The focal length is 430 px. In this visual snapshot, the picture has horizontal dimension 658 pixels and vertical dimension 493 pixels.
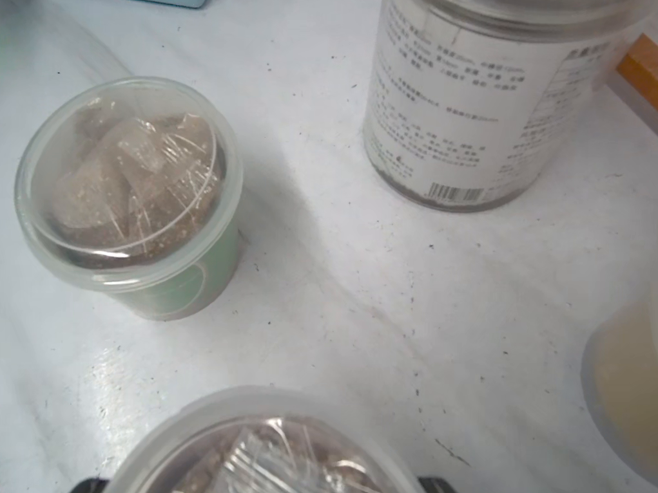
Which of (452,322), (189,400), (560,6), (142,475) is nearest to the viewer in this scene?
(142,475)

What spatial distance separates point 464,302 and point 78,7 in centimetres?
29.3

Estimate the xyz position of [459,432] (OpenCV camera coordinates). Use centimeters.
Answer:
(4.6, 6.4, 16.6)

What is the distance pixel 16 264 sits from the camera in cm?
18.9

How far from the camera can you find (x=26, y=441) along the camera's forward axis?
15.6cm

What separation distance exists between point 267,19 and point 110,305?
0.616ft

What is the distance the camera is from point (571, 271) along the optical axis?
19.8cm

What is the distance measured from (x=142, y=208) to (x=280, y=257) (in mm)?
73

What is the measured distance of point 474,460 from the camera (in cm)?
16.2

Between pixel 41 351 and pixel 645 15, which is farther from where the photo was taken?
pixel 41 351

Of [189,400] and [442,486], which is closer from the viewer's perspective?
[442,486]

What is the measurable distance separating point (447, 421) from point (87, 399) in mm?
141

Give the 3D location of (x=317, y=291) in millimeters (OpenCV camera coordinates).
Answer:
(-6, 18, 188)

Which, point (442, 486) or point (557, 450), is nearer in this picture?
point (442, 486)

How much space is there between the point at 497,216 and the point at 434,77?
0.079 metres

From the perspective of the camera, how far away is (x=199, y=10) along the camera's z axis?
10.70 inches

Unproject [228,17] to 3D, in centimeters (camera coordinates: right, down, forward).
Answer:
(-6.5, -13.4, 26.9)

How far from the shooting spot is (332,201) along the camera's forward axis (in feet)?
0.687

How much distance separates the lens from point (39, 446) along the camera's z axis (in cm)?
15.5

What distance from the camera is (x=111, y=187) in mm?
138

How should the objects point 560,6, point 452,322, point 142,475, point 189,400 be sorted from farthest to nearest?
point 452,322
point 189,400
point 560,6
point 142,475

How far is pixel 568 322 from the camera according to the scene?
0.187m

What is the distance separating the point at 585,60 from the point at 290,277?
0.403ft
